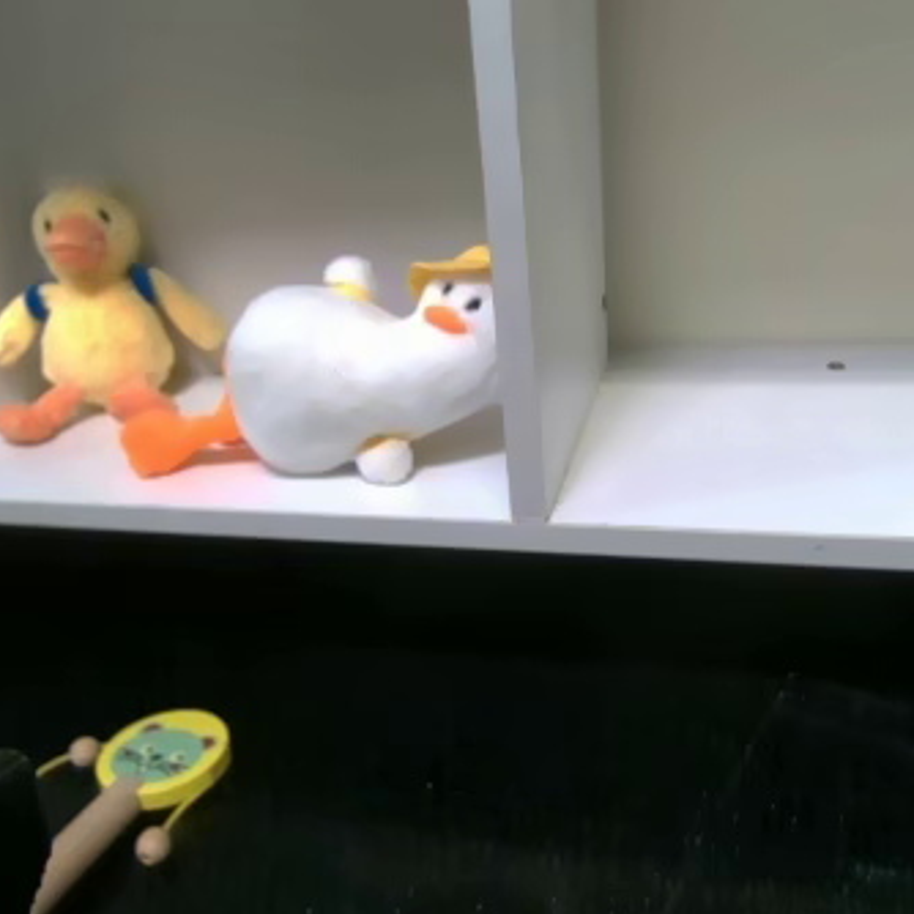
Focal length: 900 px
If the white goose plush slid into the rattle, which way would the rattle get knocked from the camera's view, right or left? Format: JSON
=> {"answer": "left"}
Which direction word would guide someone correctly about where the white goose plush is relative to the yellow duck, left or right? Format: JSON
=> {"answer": "right"}
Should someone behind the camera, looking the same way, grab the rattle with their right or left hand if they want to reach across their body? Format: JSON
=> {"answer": "right"}
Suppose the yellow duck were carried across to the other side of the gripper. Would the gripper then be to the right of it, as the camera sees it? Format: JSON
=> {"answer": "no"}
